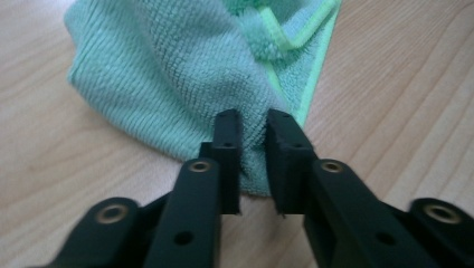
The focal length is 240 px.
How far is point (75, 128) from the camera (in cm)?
11.7
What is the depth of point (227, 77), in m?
0.10
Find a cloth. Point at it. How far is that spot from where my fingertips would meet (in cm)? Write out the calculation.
Where the fingertips would meet: at (258, 138), depth ~ 11.2 cm
Cloth: at (180, 59), depth ~ 9.9 cm
Ahead = object depth - fingertip depth = 9.9 - 11.2 = -1.3 cm
Right of the fingertips ~ -3.3 cm
Down from the fingertips ~ -3.2 cm
Straight-line distance = sqrt(ahead**2 + right**2 + down**2) = sqrt((-1.3)**2 + (-3.3)**2 + (-3.2)**2) = 4.8 cm
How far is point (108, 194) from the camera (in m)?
0.10
